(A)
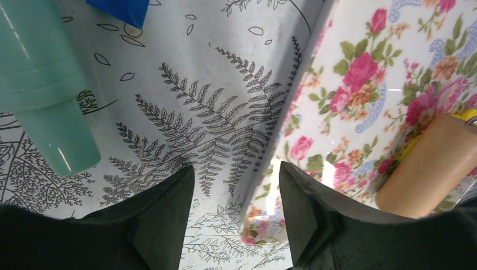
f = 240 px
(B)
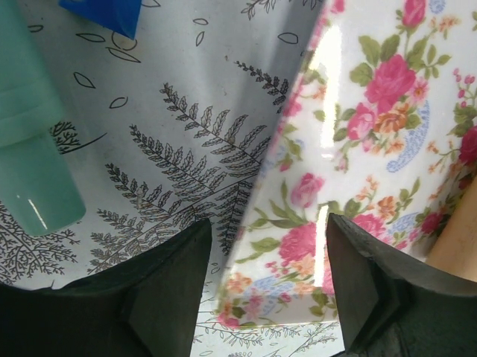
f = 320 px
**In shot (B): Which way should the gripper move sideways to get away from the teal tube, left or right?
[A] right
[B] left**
A

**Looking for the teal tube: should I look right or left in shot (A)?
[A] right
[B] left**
B

